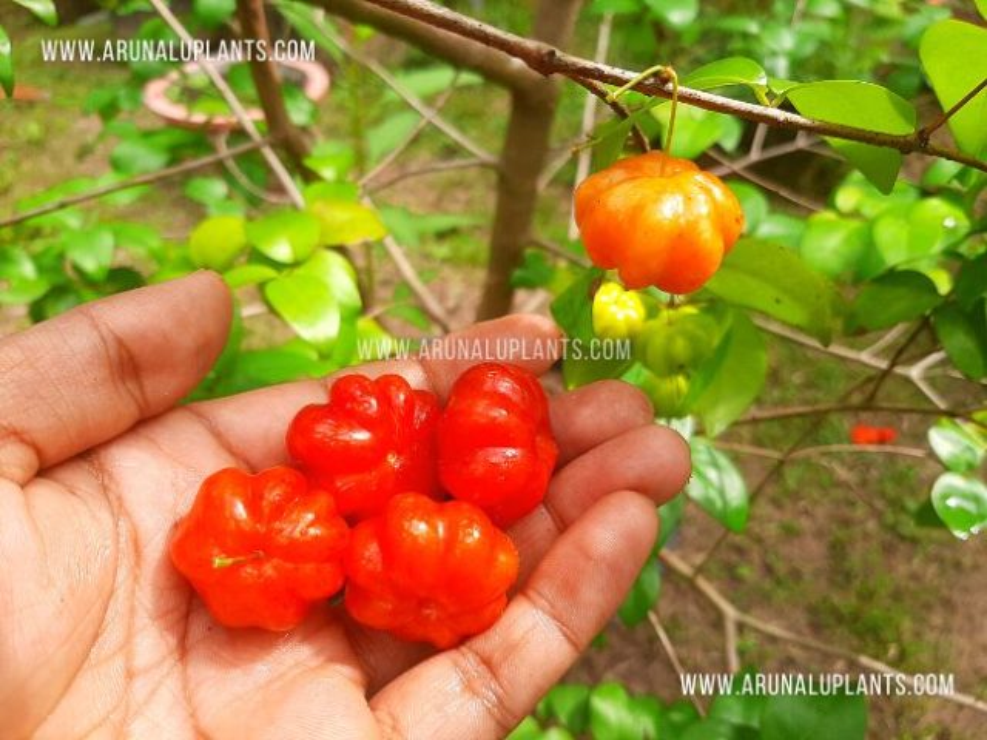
Q: How far back from the lens is the orange ripening fruit, in inches? A rough figure will do.
A: 10 inches.
Q: Quick one: is the orange ripening fruit under 0.5 inches wide? Answer yes or no.
A: No.
Q: the depth at the green leaf at (778,287), in inches? A rough figure will do.
A: 12 inches.
